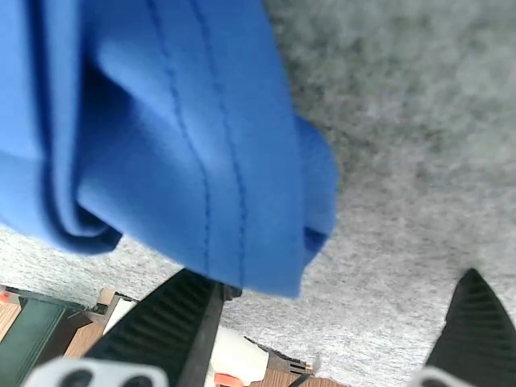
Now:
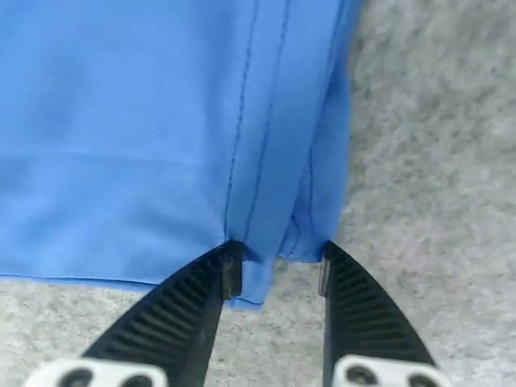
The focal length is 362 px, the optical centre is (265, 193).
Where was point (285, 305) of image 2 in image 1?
[469, 64]
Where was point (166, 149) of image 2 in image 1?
out of view
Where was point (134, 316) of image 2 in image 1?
on the gripper
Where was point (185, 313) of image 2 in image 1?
on the gripper
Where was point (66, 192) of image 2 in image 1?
out of view
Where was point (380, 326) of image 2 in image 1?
on the gripper
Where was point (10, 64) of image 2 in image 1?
out of view
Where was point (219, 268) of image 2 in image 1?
moved
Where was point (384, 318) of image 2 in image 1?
on the gripper
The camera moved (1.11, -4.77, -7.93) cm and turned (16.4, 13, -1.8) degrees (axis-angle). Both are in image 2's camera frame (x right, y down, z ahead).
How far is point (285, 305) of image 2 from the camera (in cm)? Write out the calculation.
In image 1: (469, 64)
Lens distortion: small
Without the rotation = (469, 64) rotated by (-16.4, -13, 1.8) degrees = (366, 184)
Shift in y = 184 − 305 = -121 px
Pixels from centre = 184 − 193 = -9 px
Depth = (focal length × move down − pixels from centre × move ahead) ÷ shift = (362 × (-4.77) − (-9) × (-7.93)) ÷ (-121) = (-1726.74 − 71.37) ÷ (-121) = -1798.11 ÷ (-121) = 14.9 cm
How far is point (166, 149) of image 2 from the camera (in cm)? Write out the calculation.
In image 1: out of view, so can't triangulate
Depth by eye ≈ 11.2 cm
